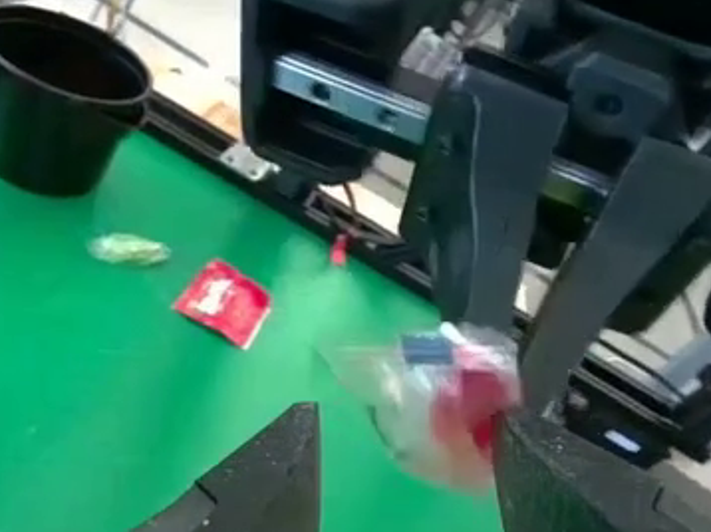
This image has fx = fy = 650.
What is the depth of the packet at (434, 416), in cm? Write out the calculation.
Actual span ≈ 3.1 cm
Opposite edges: (416, 331), (449, 486)
Apparent span = √((449 - 416)² + (486 - 331)²) = 158 px
Depth = focal length × actual span / apparent span = 650 × 3.1 / 158 = 12.8 cm
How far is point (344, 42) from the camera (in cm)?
17.3
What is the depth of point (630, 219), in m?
0.141
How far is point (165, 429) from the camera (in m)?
0.475
